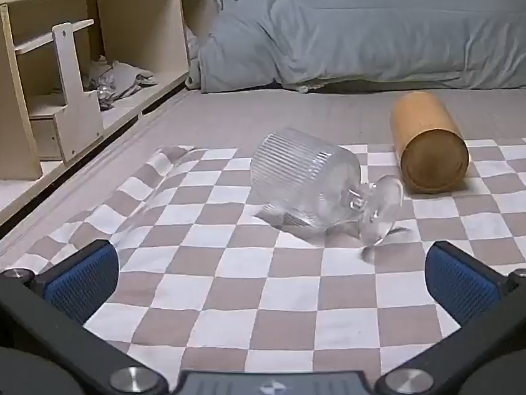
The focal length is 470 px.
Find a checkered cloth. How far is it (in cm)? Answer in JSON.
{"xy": [218, 287], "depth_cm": 34.0}
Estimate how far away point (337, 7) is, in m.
1.141
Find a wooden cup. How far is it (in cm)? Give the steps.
Pixel: (430, 149)
Endpoints: (395, 150), (459, 132)
Span in pixels = √((459 - 395)² + (150 - 132)²) = 66 px
Actual span ≈ 6.5 cm
Depth = focal length · actual span / span in pixels = 470 · 6.5 / 66 = 46.3 cm
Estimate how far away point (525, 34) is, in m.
1.055
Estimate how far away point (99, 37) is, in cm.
127.3
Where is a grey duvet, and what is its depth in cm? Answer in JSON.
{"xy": [444, 16], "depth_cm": 109.5}
